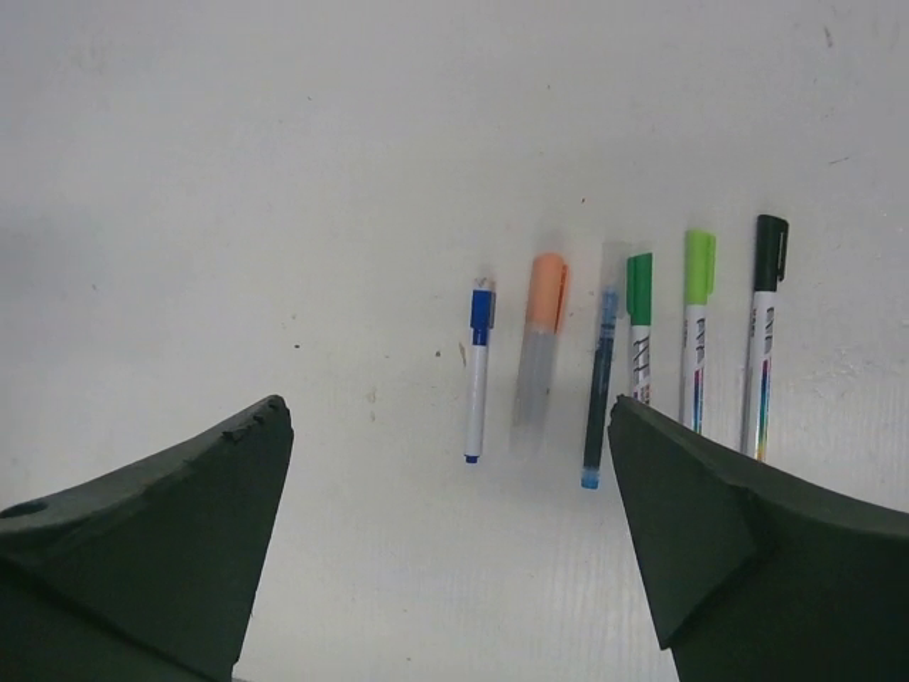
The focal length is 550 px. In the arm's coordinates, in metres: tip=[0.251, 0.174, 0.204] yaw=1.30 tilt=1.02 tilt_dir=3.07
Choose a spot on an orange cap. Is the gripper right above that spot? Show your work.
Orange cap: at (550, 270)
Spot straight below the gripper: (555, 407)
Gap right in the picture ~ 0.000 m
Gap up in the picture ~ 0.079 m
Picture right, in the arm's axes = (cos(yaw), sin(yaw)) = (cos(1.30), sin(1.30)) = (0.267, 0.964)
Picture up, in the arm's axes = (-sin(yaw), cos(yaw)) = (-0.964, 0.267)
Move = gap right * picture right + gap up * picture up = 0.000 * (0.267, 0.964) + 0.079 * (-0.964, 0.267) = (-0.076, 0.021) m
New position = tip + move = (0.251, 0.174) + (-0.076, 0.021) = (0.175, 0.195) m
Length of the move = sqrt((-0.076)**2 + 0.021**2) = 0.079 m
Lined up (within 0.02 m)? 0.079 >= 0.02, so no
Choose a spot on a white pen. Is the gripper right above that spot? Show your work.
White pen: at (485, 287)
Spot straight below the gripper: (555, 407)
Gap right in the picture ~ -0.041 m
Gap up in the picture ~ 0.074 m
Picture right, in the arm's axes = (cos(yaw), sin(yaw)) = (cos(1.30), sin(1.30)) = (0.267, 0.964)
Picture up, in the arm's axes = (-sin(yaw), cos(yaw)) = (-0.964, 0.267)
Move = gap right * picture right + gap up * picture up = -0.041 * (0.267, 0.964) + 0.074 * (-0.964, 0.267) = (-0.082, -0.020) m
New position = tip + move = (0.251, 0.174) + (-0.082, -0.020) = (0.169, 0.154) m
Length of the move = sqrt((-0.082)**2 + (-0.020)**2) = 0.084 m
Lined up (within 0.02 m)? 0.084 >= 0.02, so no
